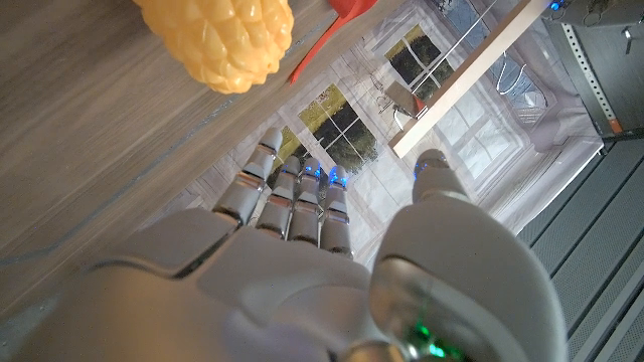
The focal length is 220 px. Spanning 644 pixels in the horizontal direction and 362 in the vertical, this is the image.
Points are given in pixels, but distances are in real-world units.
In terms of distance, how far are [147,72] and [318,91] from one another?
51.0 cm

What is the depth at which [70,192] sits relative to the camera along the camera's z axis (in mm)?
274

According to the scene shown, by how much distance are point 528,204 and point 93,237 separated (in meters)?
1.243

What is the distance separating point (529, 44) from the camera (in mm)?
808

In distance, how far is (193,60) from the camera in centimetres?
13.9

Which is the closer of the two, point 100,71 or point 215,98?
point 100,71

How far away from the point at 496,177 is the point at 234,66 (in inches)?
36.75

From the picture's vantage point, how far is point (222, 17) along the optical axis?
125 mm

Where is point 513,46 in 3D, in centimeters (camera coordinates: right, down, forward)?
(67.7, -47.5, 80.7)

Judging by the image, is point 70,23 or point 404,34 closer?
point 70,23

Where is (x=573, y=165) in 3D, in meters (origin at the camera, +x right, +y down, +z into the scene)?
(0.924, -0.082, 0.837)

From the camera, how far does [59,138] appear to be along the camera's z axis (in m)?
0.204

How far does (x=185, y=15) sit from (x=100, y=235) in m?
0.517

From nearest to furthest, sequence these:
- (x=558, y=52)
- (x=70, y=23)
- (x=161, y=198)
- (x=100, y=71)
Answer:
(x=70, y=23) → (x=100, y=71) → (x=161, y=198) → (x=558, y=52)

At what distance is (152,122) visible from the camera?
281 millimetres

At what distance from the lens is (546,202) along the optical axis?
0.823 meters

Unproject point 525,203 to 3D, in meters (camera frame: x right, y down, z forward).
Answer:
(0.724, 0.049, 0.810)

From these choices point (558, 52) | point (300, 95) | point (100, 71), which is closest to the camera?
point (100, 71)

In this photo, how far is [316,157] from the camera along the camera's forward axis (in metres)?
0.679

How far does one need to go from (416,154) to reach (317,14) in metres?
0.503

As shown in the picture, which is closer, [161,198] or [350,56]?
[161,198]

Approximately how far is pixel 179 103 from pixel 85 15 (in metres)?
0.150

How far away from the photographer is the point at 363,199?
2.317 ft
